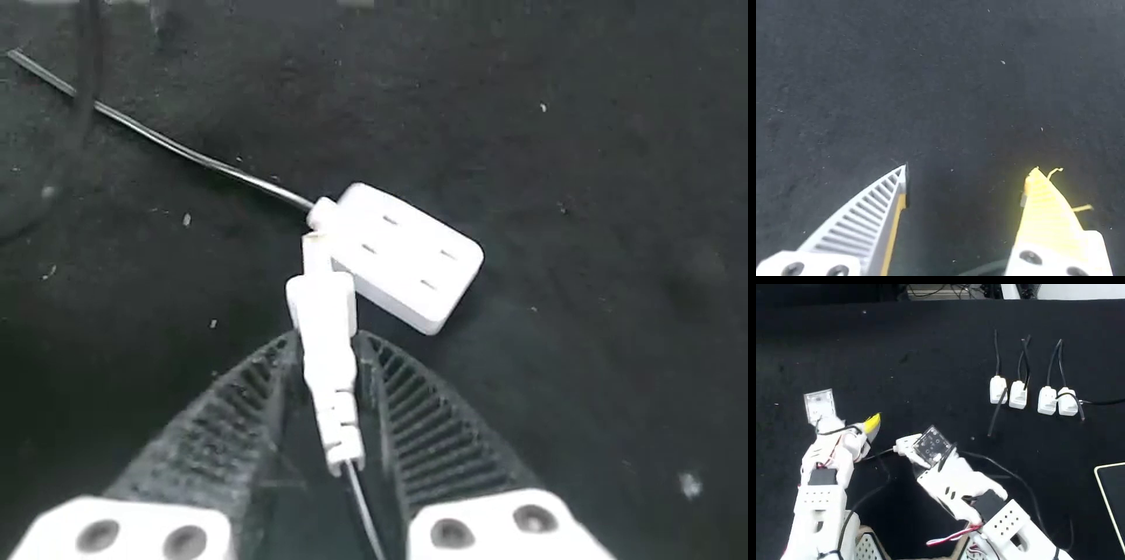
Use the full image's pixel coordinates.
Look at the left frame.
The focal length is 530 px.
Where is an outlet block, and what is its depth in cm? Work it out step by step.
Position in the image: (403, 256)
Opposite edges: (315, 206), (462, 294)
Span in pixels = √((462 − 315)² + (294 − 206)²) = 171 px
Real span ≈ 5.7 cm
Distance from the camera = focal length × real span / span in pixels = 530 × 5.7 / 171 = 17.7 cm
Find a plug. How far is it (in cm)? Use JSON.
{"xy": [318, 305], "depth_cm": 12.6}
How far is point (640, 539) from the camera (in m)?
0.158
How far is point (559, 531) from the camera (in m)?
0.075
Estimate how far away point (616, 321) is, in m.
0.178
